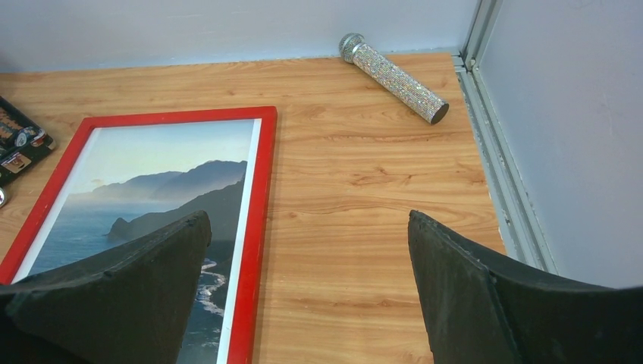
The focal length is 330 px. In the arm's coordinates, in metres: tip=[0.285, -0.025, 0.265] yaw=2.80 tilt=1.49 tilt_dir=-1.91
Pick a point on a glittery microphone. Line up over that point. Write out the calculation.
Glittery microphone: at (427, 104)
Going straight down, the gripper lands at: (330, 328)
Gap right in the picture ≈ 0.152 m
Gap up in the picture ≈ 0.298 m
Picture right, in the arm's axes = (cos(yaw), sin(yaw)) = (cos(2.80), sin(2.80)) = (-0.942, 0.335)
Picture up, in the arm's axes = (-sin(yaw), cos(yaw)) = (-0.335, -0.942)
Move = gap right × picture right + gap up × picture up = 0.152 × (-0.942, 0.335) + 0.298 × (-0.335, -0.942) = (-0.243, -0.230) m
Goal = tip + move = (0.285, -0.025) + (-0.243, -0.230) = (0.042, -0.255) m
Distance to move = √((-0.243)² + (-0.230)²) = 0.335 m
Lined up already (within 0.02 m)? 0.335 ≥ 0.02, so no
